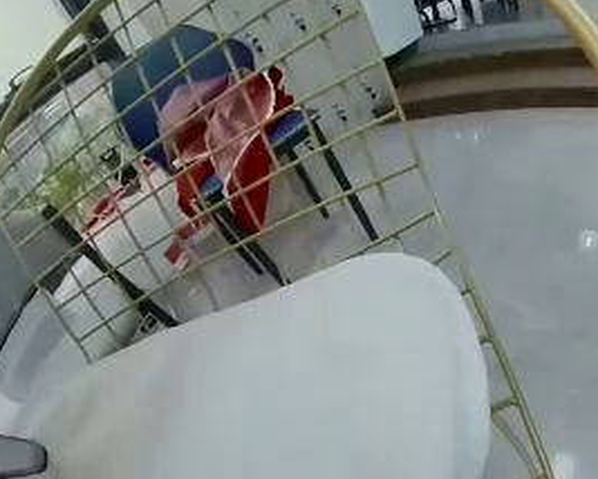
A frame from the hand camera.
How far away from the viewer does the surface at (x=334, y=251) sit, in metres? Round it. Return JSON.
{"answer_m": 1.15}
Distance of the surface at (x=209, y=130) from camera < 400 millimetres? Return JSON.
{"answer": false}
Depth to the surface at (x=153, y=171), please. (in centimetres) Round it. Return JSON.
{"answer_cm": 136}
